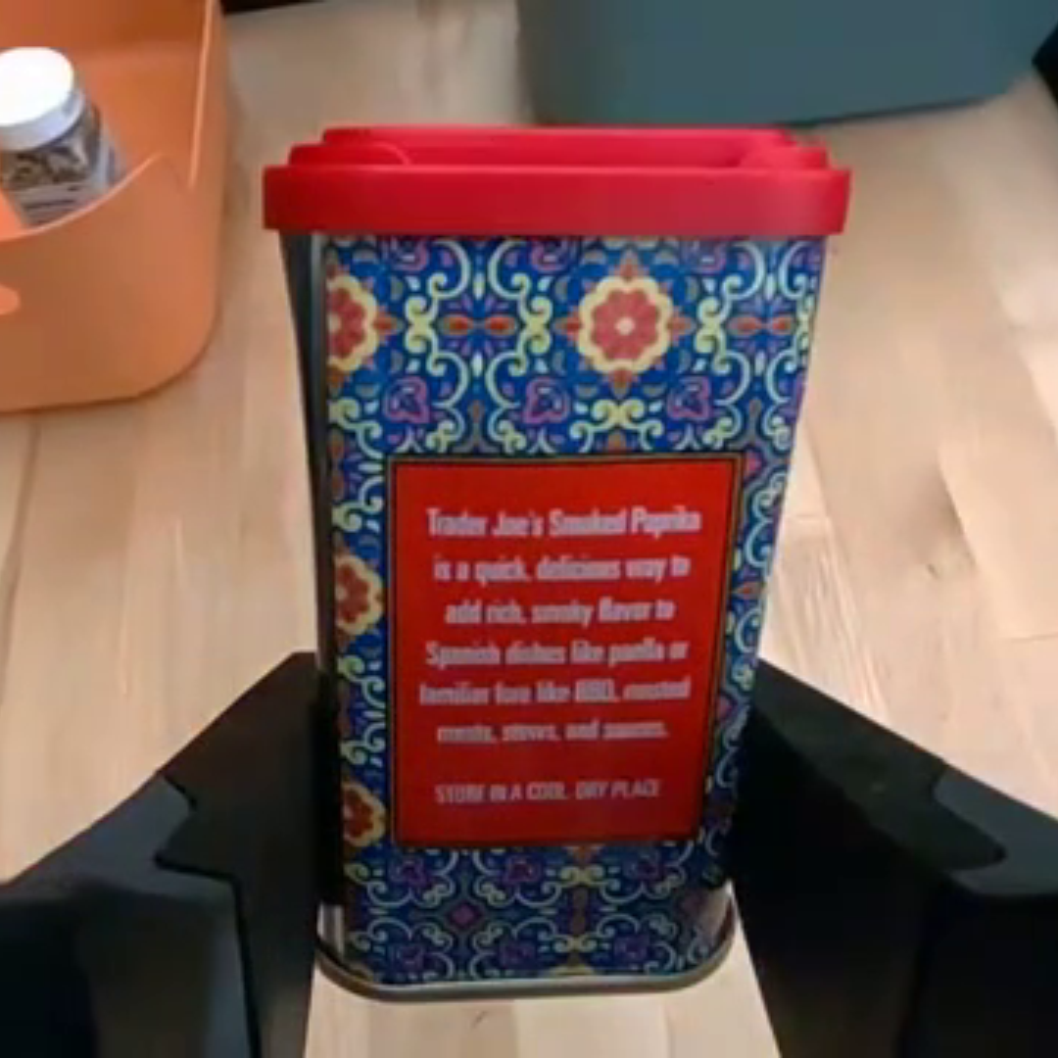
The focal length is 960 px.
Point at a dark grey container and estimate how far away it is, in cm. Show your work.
Pixel: (633, 60)
Edge pixels: (524, 63), (1030, 63)
Span in the image = 1030 - 524 = 506 px
Physical span ≈ 23.0 cm
Depth = focal length * physical span / span in the image = 960 * 23.0 / 506 = 43.6 cm
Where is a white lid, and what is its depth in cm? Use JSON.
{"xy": [24, 101], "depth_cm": 36.4}
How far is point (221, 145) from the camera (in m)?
0.453
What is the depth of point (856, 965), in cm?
7.0
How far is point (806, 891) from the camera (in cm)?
7.7
